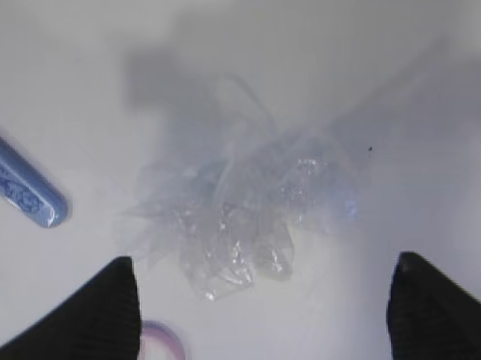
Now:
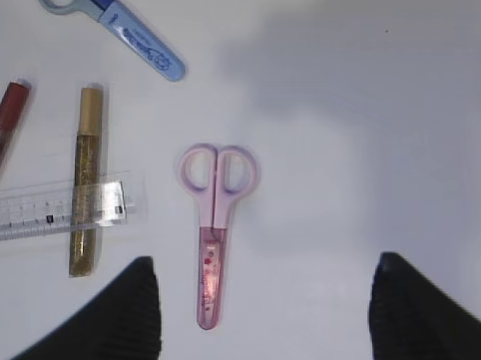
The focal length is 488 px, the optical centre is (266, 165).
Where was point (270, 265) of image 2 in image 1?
out of view
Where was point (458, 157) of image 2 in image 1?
out of view
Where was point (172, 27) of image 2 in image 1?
[42, 142]
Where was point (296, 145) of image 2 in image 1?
[243, 319]
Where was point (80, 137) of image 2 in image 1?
out of view
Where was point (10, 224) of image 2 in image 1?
out of view
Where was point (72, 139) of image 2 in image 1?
out of view
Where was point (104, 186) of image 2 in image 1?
out of view
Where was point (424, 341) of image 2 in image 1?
on the gripper
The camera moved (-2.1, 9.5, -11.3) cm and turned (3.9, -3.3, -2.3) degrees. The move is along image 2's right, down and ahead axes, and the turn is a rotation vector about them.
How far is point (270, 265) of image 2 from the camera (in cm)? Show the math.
In image 1: out of view, so can't triangulate
Depth ~ 32.8 cm
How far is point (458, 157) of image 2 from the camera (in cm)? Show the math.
In image 1: out of view, so can't triangulate
Depth ~ 30.7 cm
